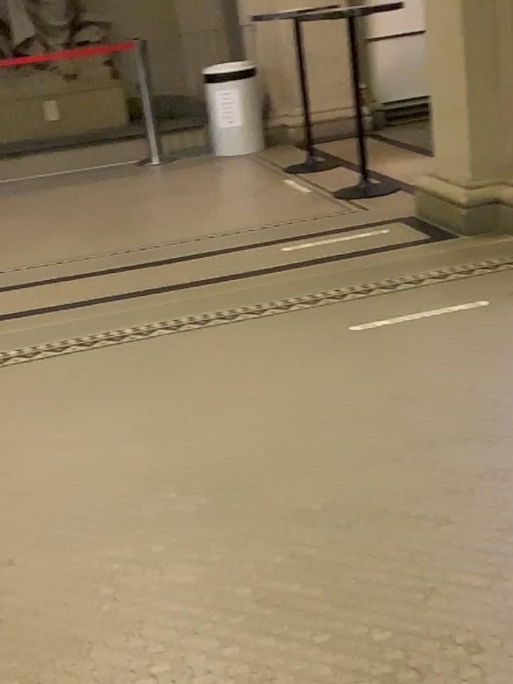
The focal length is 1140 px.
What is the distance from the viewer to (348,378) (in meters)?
3.98

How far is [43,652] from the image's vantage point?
2.51 meters

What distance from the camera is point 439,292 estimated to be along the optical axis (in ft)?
16.0

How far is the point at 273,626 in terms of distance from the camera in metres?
2.51

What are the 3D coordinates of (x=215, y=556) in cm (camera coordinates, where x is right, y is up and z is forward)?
(-11, -54, 285)

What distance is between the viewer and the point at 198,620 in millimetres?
2566

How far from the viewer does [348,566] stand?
271cm

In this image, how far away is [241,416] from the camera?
12.3 feet

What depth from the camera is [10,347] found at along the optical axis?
4.91 meters

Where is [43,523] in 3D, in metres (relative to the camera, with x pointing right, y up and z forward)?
(-0.59, -0.51, 3.16)

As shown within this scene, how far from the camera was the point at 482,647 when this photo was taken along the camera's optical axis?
7.60 feet
